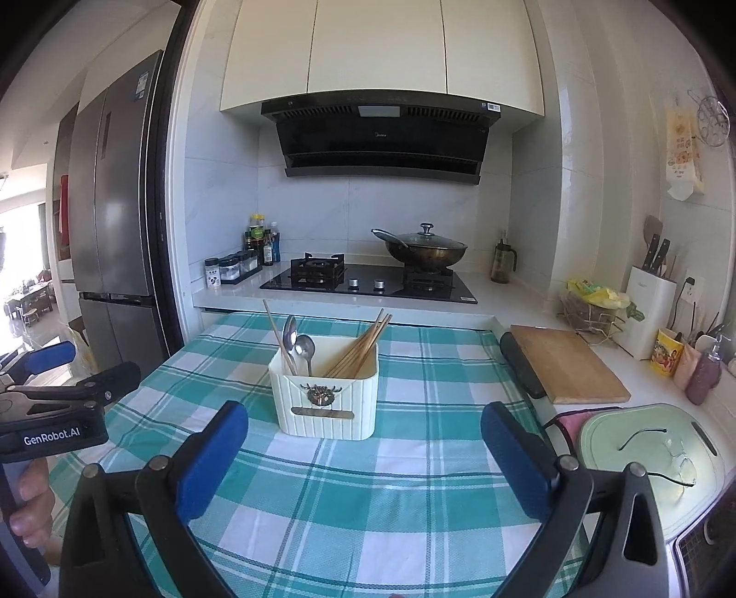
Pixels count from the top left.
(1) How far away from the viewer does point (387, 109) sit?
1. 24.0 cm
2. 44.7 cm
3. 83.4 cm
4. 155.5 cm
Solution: 3.
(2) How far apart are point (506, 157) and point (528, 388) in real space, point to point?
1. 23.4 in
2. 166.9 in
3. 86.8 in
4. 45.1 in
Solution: 4.
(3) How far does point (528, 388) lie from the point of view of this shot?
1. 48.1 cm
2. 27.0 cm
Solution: 1.
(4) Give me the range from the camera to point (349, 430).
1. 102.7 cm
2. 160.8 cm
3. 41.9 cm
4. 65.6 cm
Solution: 3.
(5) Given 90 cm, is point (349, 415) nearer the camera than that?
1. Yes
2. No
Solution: 1.
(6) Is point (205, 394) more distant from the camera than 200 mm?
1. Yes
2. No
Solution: 1.
